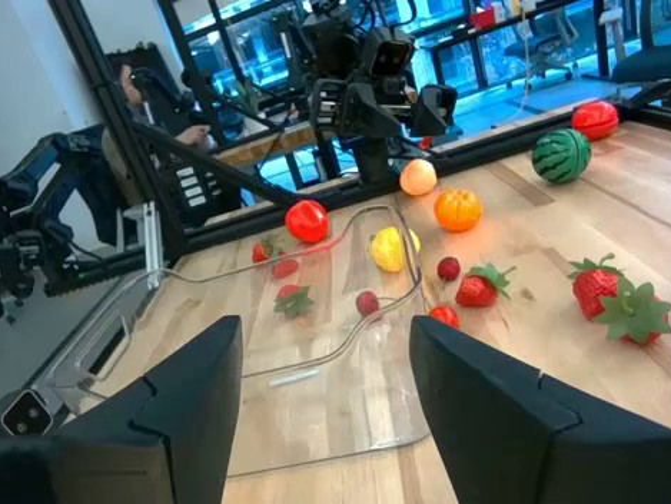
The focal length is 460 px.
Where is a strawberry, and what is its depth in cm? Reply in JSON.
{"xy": [485, 281], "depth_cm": 38.8}
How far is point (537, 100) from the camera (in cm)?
301.8
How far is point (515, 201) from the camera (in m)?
0.55
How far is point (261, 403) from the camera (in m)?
0.38
